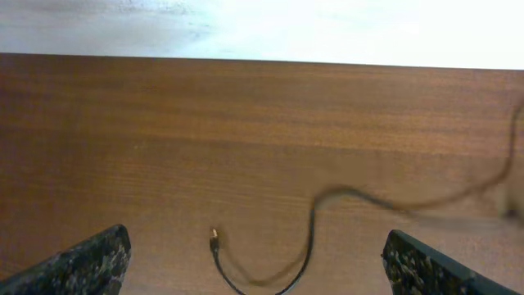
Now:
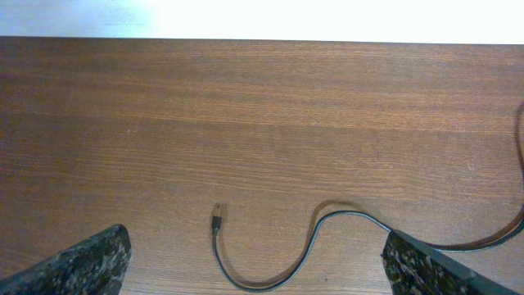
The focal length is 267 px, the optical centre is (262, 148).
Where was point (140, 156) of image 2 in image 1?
[146, 173]
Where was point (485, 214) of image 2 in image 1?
[489, 237]
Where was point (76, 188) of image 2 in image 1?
[82, 203]
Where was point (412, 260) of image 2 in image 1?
on the gripper
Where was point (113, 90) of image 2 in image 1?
[122, 107]
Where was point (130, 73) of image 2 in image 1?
[139, 91]
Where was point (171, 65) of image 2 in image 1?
[179, 84]
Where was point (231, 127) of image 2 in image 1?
[236, 146]
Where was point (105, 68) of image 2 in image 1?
[115, 86]
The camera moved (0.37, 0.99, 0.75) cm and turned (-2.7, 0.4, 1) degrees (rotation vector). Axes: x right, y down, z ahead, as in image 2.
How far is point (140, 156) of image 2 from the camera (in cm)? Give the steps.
Match in image 1: (146, 173)
Lens distortion: small
With the camera's turn undone = (146, 173) rotated by (2.7, -0.4, -1) degrees = (145, 162)
Parallax in y = 162 - 156 = 6 px, too small to triangulate
Estimated depth ≈ 43.5 cm
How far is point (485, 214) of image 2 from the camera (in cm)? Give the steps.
Match in image 1: (489, 237)
Lens distortion: small
With the camera's turn undone = (489, 237) rotated by (2.7, -0.4, -1) degrees = (484, 219)
Parallax in y = 219 - 214 = 5 px, too small to triangulate
Estimated depth ≈ 37.9 cm
